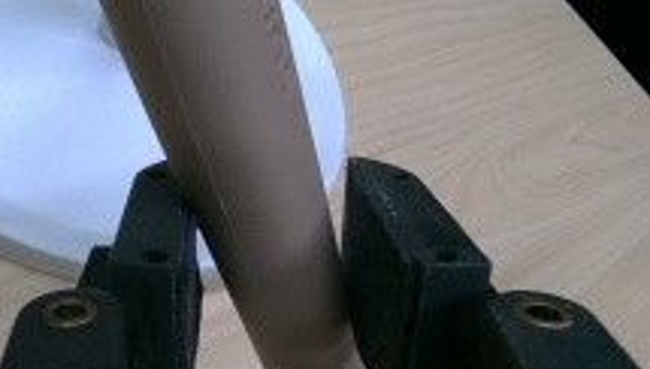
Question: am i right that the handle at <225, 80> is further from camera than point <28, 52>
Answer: No.

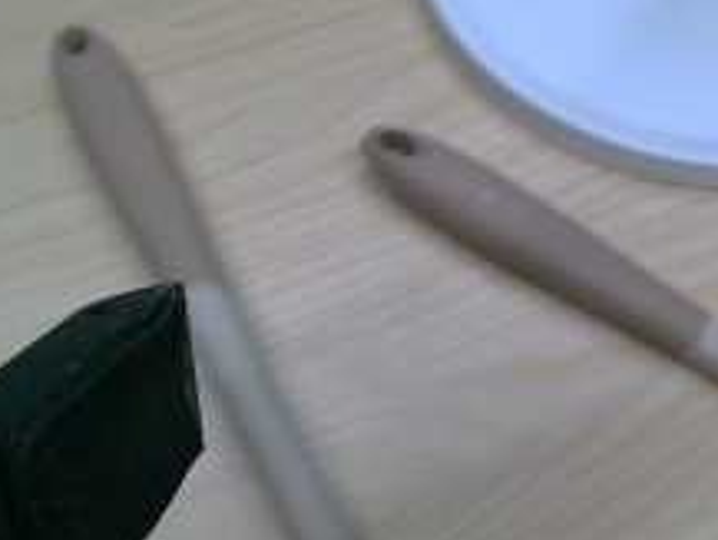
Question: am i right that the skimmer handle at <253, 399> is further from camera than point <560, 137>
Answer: No.

